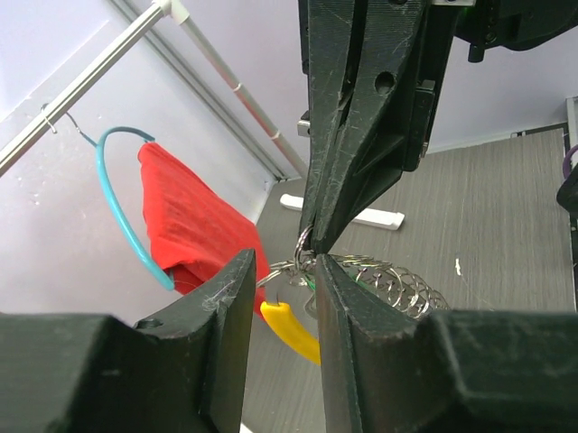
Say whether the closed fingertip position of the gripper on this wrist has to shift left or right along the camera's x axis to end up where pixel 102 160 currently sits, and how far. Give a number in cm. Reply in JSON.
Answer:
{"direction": "left", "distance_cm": 24.4}

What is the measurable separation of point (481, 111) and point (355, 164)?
0.689 m

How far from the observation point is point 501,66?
24.75 inches

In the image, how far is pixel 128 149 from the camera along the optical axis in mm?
758

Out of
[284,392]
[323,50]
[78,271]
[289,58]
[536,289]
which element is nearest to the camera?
[323,50]

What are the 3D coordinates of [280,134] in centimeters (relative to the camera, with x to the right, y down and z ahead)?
(-1.8, -15.8, 67.1)

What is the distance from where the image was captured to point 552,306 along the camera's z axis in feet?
1.548

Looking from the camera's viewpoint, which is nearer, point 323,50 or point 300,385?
point 323,50

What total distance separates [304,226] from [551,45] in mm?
664

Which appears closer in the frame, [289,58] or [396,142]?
[396,142]

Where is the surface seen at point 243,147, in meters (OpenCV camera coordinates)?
(-0.133, -0.203, 1.015)

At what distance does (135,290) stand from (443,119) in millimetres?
760

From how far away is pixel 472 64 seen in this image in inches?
25.27

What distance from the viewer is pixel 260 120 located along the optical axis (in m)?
0.646

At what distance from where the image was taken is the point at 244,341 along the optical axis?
12.0cm

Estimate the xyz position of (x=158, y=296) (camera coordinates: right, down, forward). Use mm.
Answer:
(-35, 21, 93)

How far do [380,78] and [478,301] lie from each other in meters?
0.490

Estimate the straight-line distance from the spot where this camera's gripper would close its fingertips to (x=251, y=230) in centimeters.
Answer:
54.8

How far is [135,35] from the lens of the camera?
48.4cm

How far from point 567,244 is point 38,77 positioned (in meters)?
0.926

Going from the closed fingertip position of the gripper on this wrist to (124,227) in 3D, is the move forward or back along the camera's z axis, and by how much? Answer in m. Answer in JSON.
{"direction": "forward", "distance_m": 0.254}

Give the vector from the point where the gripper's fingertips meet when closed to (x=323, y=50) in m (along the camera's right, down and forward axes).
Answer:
(0.017, -0.091, 0.006)

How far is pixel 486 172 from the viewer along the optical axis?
2.148 feet

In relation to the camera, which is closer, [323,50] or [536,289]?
[323,50]

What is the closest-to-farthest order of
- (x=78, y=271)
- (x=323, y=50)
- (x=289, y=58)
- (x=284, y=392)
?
(x=323, y=50) < (x=284, y=392) < (x=78, y=271) < (x=289, y=58)

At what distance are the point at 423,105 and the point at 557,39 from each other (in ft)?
1.925

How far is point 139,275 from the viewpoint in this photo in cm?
76.6
